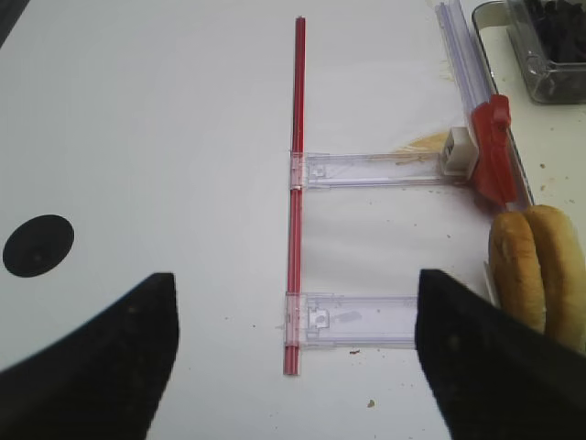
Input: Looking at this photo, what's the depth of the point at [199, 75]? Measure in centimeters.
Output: 49 cm
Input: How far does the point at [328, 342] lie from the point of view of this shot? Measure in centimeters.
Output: 32 cm
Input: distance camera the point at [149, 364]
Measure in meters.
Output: 0.10 m
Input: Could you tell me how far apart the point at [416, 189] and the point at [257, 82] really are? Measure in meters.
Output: 0.21 m
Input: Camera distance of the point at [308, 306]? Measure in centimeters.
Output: 34 cm
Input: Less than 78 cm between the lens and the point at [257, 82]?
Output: Yep
